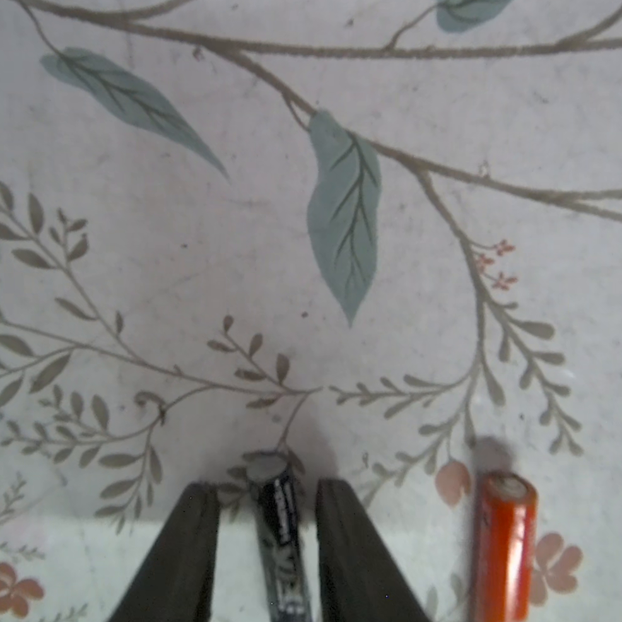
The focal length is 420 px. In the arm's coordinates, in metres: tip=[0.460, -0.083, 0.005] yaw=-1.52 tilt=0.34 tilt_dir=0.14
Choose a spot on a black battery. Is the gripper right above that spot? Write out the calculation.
Black battery: at (281, 538)
Spot straight below the gripper: (278, 503)
Error right in the picture ≈ 0.001 m
Error up in the picture ≈ -0.003 m
Picture right, in the arm's axes = (cos(yaw), sin(yaw)) = (cos(-1.52), sin(-1.52)) = (0.051, -0.999)
Picture up, in the arm's axes = (-sin(yaw), cos(yaw)) = (0.999, 0.051)
Move = error right × picture right + error up × picture up = 0.001 × (0.051, -0.999) + (-0.003) × (0.999, 0.051) = (-0.003, -0.001) m
New position = tip + move = (0.460, -0.083) + (-0.003, -0.001) = (0.457, -0.084) m
Distance to move = √((-0.003)² + (-0.001)²) = 0.003 m
Lined up (within 0.02 m)? 0.003 < 0.02, so yes
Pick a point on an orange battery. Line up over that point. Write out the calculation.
Orange battery: at (503, 552)
Spot straight below the gripper: (278, 503)
Error right in the picture ≈ 0.049 m
Error up in the picture ≈ -0.006 m
Picture right, in the arm's axes = (cos(yaw), sin(yaw)) = (cos(-1.52), sin(-1.52)) = (0.051, -0.999)
Picture up, in the arm's axes = (-sin(yaw), cos(yaw)) = (0.999, 0.051)
Move = error right × picture right + error up × picture up = 0.049 × (0.051, -0.999) + (-0.006) × (0.999, 0.051) = (-0.003, -0.049) m
New position = tip + move = (0.460, -0.083) + (-0.003, -0.049) = (0.457, -0.132) m
Distance to move = √((-0.003)² + (-0.049)²) = 0.049 m
Lined up already (within 0.02 m)? 0.049 ≥ 0.02, so no
